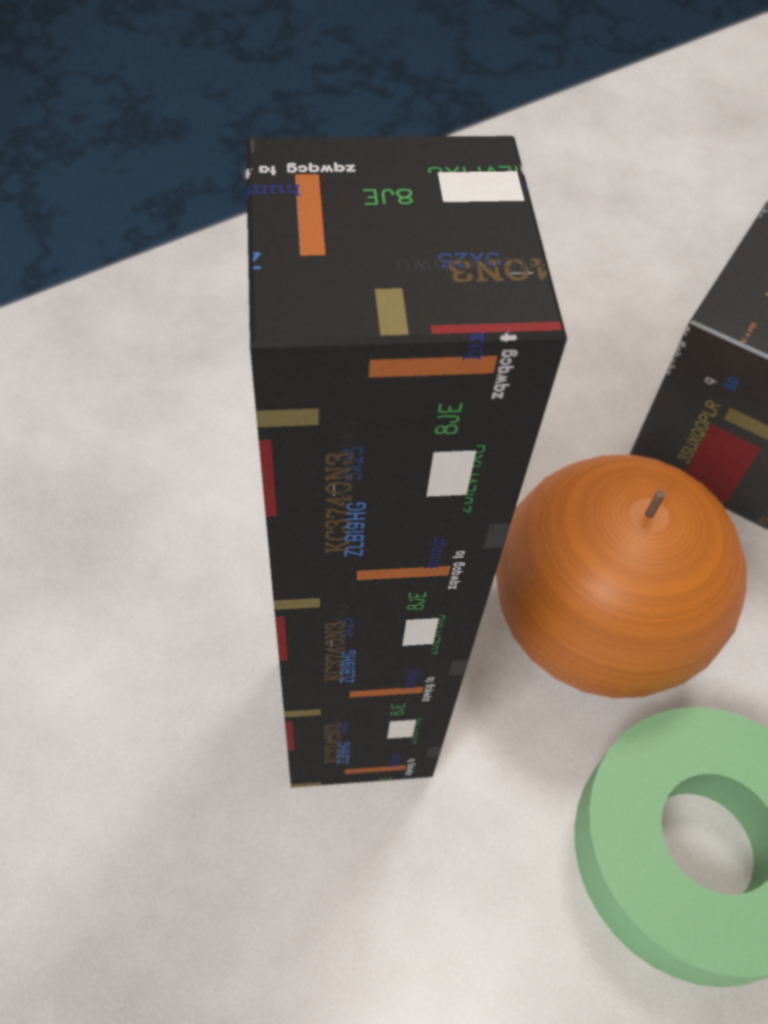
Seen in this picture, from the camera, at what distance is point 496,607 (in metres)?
0.314

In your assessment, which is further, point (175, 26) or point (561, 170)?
point (175, 26)

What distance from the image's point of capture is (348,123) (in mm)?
1764

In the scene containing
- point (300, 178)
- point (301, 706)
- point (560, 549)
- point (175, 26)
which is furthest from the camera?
point (175, 26)

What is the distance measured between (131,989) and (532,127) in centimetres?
39.4

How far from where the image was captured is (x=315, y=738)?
24.4 centimetres

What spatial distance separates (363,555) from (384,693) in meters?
0.065

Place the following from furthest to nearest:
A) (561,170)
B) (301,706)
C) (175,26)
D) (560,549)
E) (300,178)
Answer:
(175,26) → (561,170) → (560,549) → (301,706) → (300,178)

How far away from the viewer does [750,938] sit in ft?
0.801

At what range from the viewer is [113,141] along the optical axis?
1700 mm

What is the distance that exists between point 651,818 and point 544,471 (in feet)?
0.428

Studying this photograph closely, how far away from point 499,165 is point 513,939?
204 mm

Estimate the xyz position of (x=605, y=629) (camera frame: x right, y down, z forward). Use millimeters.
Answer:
(58, 31, 253)

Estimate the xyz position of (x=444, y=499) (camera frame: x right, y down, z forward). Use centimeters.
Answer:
(1.0, -0.2, 15.6)

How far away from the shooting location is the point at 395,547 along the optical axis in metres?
0.168

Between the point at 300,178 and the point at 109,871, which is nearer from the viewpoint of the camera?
the point at 300,178

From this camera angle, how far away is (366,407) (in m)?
0.134

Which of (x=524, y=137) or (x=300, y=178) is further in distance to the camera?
(x=524, y=137)

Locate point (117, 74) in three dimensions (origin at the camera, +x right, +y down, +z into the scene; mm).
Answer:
(-503, -826, 1808)

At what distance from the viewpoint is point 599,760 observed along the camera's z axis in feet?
0.942

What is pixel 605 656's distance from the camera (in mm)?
256

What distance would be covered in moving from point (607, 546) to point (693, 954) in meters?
0.105

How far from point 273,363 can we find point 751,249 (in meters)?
0.236
